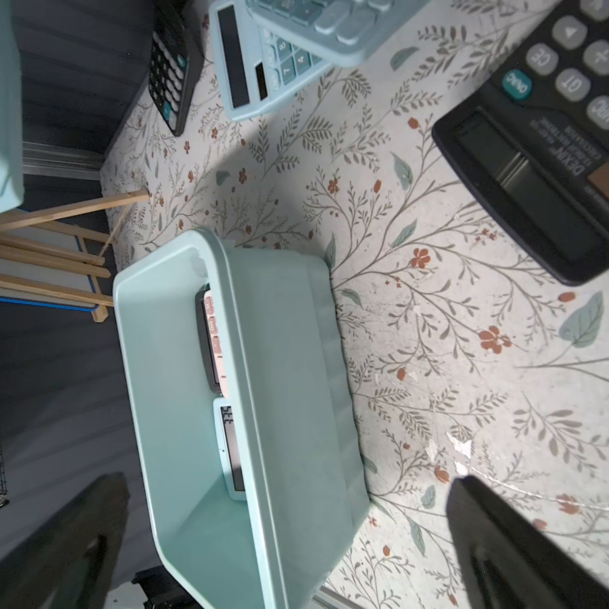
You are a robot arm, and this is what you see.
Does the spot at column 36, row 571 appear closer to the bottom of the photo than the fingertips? yes
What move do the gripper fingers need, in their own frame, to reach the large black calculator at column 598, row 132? 6.2 inches to the right; 3.2 inches up; 5.2 inches forward
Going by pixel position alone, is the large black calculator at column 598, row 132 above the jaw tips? yes
